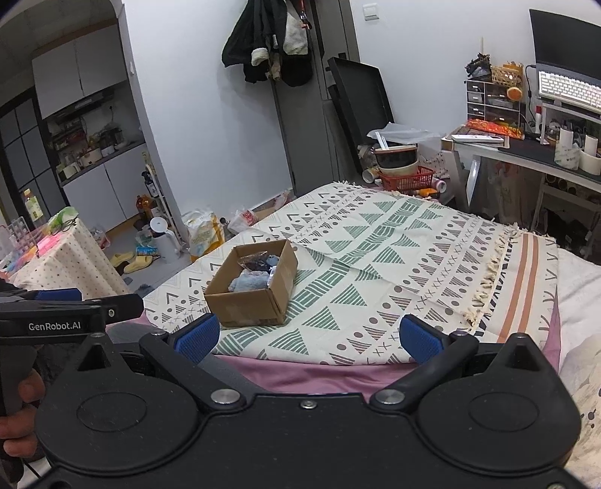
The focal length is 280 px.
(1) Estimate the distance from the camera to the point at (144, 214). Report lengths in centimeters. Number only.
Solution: 232
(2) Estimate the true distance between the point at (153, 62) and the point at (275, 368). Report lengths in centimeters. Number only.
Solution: 167
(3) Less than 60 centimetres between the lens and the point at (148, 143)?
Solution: No.
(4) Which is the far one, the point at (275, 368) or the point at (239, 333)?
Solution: point at (239, 333)
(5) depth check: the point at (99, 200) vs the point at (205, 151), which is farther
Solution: point at (99, 200)
